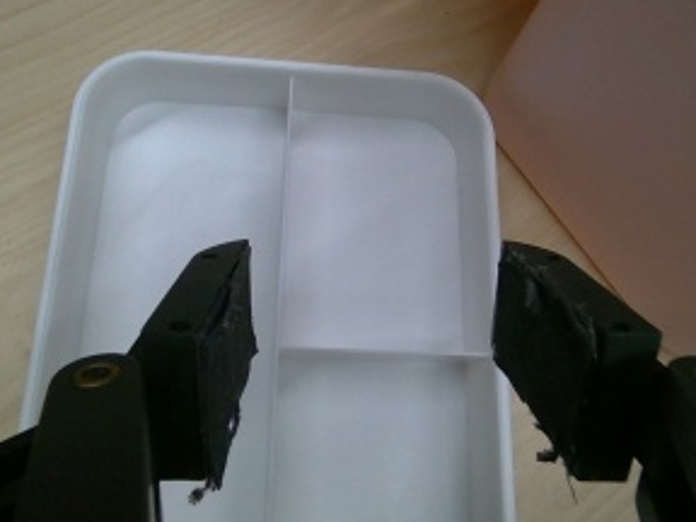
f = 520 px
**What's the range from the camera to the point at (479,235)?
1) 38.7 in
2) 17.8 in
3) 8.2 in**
3)

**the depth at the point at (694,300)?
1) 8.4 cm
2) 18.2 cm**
2)

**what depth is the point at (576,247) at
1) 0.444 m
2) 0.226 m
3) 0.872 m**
2)

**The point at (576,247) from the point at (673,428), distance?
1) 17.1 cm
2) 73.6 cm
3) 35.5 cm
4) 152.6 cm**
1)

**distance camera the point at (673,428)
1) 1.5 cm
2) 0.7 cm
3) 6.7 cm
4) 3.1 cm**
3)

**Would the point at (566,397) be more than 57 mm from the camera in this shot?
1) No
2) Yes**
2)

